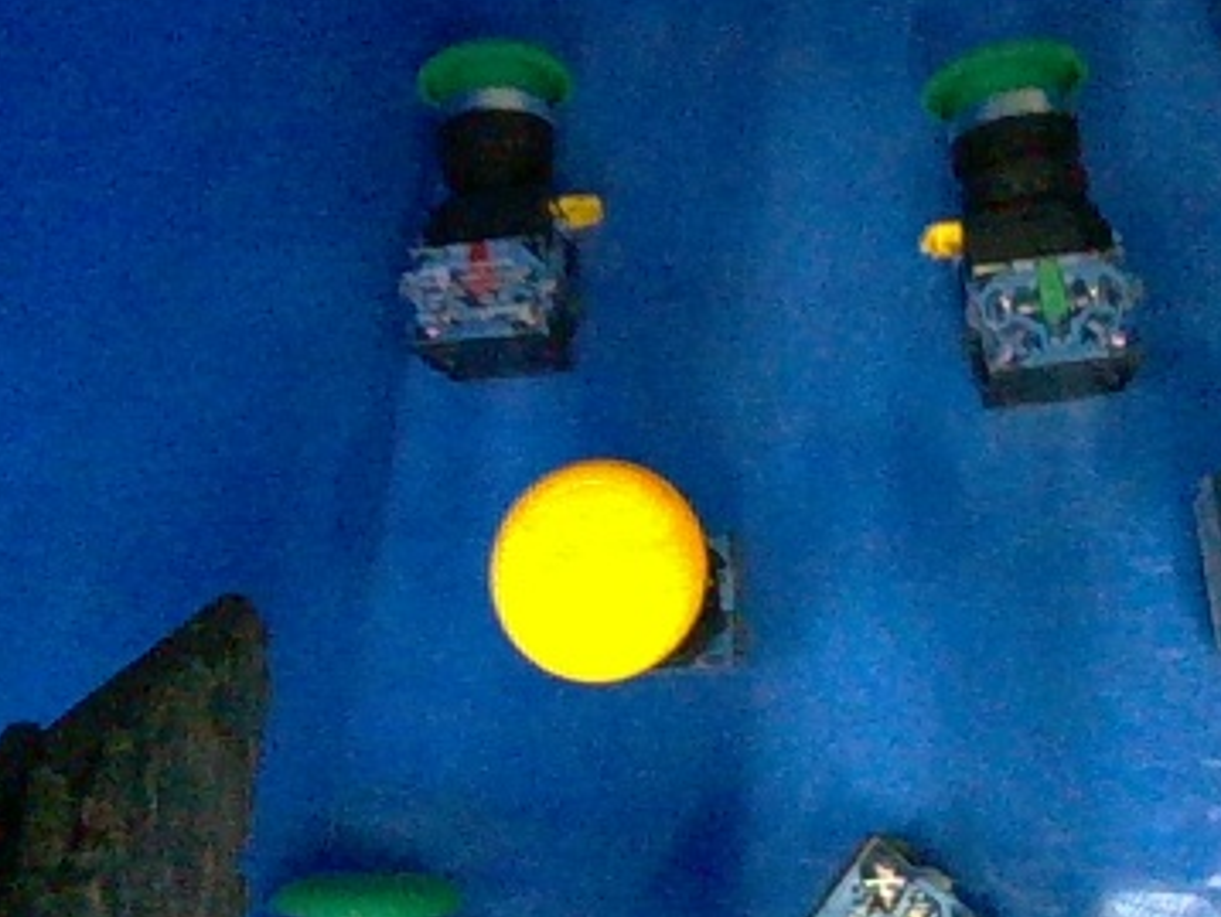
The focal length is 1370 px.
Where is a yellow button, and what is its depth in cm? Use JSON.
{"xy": [605, 570], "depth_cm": 22.8}
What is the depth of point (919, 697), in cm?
27.8
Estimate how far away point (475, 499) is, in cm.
31.0
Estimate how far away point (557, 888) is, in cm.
27.4
